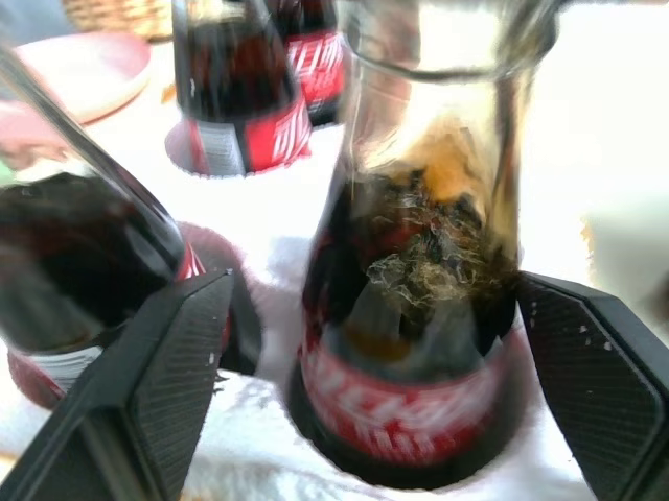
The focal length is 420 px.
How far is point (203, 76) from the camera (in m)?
0.15
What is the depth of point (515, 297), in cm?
9.6
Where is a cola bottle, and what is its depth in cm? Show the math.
Location: (240, 99)
Edge pixels: (177, 95), (291, 68)
Size in pixels = sqrt((291 - 177)^2 + (95 - 68)^2) = 117 px
Real size ≈ 4.8 cm
Depth = focal length * real size / size in pixels = 420 * 4.8 / 117 = 17.2 cm
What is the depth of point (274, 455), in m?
0.10
